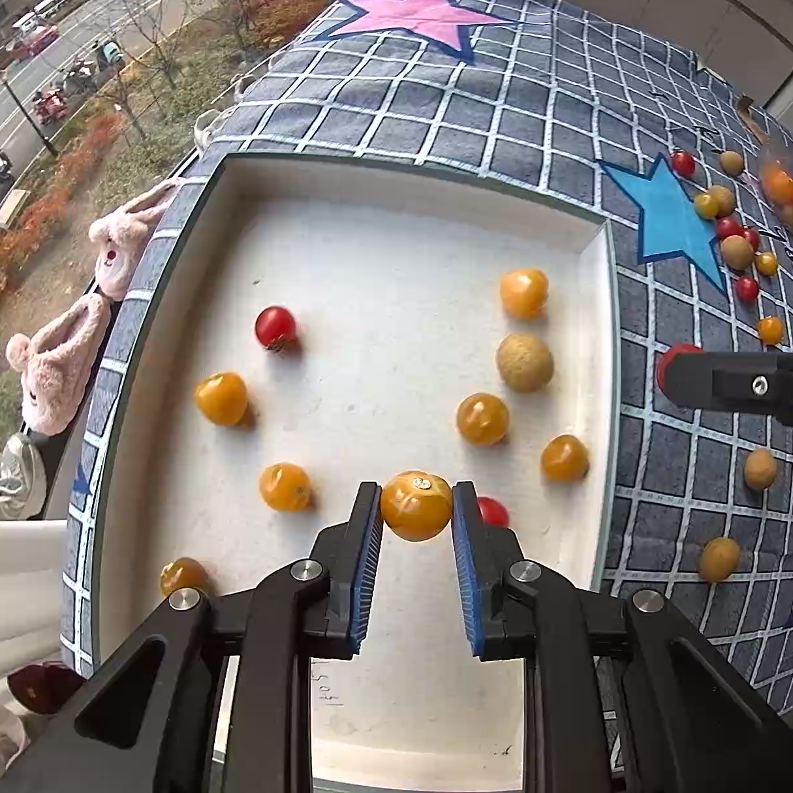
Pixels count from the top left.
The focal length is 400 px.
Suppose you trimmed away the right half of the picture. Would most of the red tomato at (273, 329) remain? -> yes
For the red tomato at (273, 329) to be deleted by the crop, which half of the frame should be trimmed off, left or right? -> left
